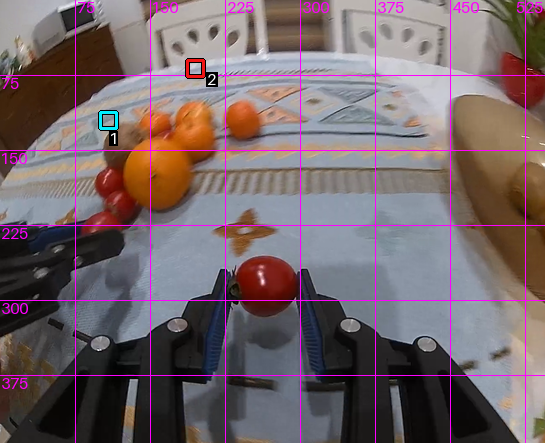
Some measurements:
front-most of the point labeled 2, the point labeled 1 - The point labeled 1
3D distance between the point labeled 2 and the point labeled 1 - 24.3cm
